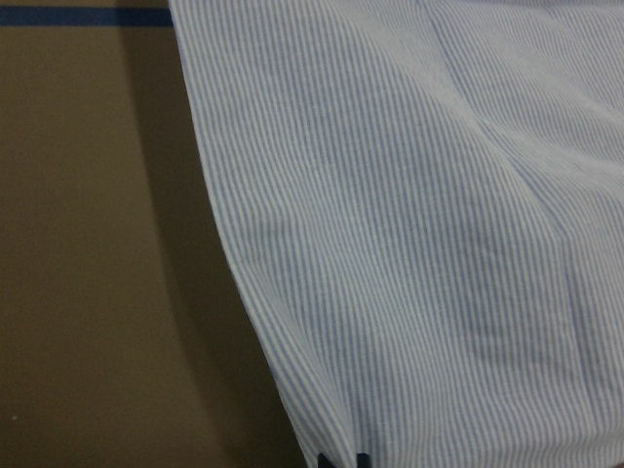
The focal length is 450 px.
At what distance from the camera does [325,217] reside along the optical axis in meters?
0.183

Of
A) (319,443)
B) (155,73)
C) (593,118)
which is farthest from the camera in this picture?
(593,118)

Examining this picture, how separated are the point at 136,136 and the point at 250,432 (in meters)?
0.129

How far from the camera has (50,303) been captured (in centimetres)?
16.5

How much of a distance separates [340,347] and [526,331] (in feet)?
0.254

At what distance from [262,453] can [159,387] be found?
44 mm

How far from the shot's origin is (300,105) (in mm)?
193

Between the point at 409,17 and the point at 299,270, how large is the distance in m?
0.141

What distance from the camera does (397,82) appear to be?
19.4 cm

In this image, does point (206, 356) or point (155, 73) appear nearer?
point (206, 356)

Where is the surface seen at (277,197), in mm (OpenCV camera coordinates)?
(-14, -16, 180)

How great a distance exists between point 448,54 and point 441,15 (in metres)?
0.024

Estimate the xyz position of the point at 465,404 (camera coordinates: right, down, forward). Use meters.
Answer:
(0.060, 0.065, 0.176)

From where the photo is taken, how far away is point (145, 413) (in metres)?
0.160

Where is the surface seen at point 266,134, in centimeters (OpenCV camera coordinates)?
(-1.9, -4.3, 18.9)

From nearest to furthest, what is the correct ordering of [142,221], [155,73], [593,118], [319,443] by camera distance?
[319,443]
[142,221]
[155,73]
[593,118]

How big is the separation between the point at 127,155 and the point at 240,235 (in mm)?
62

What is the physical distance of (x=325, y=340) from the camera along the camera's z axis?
0.553ft

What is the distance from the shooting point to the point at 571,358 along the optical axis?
18.4 centimetres

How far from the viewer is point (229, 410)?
0.166m

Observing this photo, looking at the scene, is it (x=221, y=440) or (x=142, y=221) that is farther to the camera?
(x=142, y=221)

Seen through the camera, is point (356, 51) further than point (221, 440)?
Yes

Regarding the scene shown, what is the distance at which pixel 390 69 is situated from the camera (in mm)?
195
